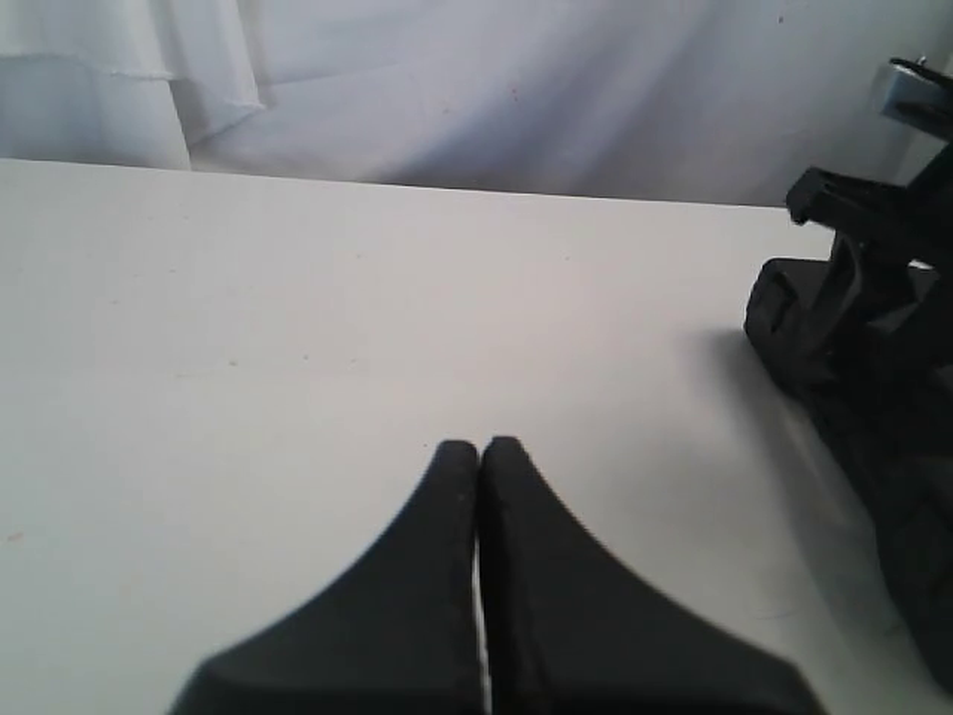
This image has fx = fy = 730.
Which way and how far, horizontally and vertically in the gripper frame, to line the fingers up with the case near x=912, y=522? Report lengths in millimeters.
It's 178 mm right and 111 mm down in the gripper's frame.
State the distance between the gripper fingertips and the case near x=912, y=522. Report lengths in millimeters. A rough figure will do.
Looks like 261 mm.
